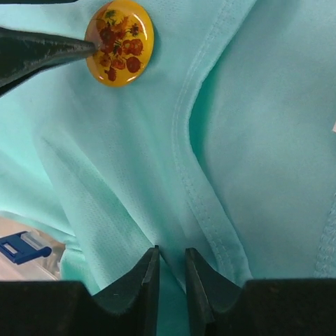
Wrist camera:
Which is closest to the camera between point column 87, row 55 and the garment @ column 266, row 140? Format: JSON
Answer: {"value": "garment @ column 266, row 140"}
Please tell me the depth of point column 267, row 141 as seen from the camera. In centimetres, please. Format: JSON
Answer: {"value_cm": 12.7}
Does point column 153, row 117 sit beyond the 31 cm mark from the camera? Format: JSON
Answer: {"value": false}
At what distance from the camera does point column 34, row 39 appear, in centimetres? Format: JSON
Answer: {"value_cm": 12.1}
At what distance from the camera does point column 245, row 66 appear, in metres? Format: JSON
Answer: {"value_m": 0.129}
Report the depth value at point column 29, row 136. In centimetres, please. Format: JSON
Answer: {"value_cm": 20.8}
